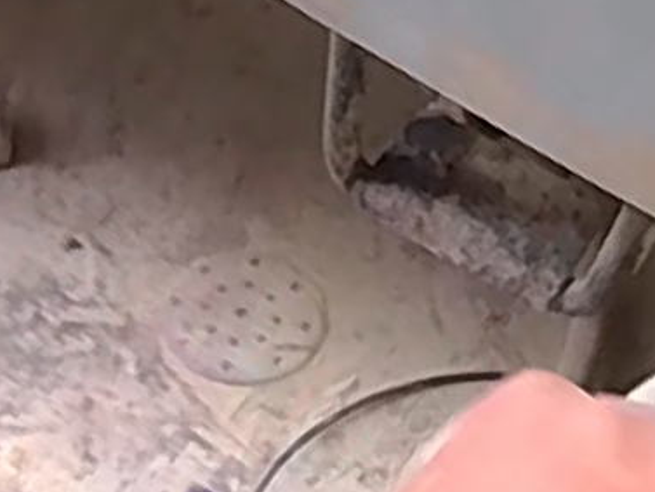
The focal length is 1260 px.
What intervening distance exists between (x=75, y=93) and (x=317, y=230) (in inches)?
11.64

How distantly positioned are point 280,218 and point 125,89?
8.59 inches

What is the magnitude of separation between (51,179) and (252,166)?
0.198 meters

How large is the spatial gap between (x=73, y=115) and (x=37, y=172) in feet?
0.276

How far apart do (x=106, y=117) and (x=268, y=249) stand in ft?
0.739

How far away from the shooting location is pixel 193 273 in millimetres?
1184

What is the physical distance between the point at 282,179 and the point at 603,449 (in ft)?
3.218

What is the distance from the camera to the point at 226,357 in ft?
3.704

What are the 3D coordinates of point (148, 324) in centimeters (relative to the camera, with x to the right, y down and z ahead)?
(-16.1, 7.1, 114.1)

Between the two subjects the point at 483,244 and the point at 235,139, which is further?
the point at 235,139

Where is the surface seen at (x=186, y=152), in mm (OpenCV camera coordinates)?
(-141, -94, 1274)

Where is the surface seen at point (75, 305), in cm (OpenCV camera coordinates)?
(-22.7, 5.3, 114.3)

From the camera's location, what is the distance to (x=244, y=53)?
52.51 inches

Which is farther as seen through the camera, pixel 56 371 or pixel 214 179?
pixel 214 179

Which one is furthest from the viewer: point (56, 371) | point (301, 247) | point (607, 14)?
point (301, 247)

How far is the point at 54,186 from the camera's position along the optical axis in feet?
4.040

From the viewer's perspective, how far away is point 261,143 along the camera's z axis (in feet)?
4.245

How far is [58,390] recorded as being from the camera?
108.7 cm

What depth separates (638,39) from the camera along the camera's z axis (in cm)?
45.2

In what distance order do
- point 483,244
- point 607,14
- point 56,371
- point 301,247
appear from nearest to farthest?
point 607,14 < point 483,244 < point 56,371 < point 301,247

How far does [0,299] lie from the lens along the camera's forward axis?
3.714 ft

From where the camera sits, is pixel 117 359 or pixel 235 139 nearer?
pixel 117 359

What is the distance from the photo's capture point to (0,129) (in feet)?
3.935
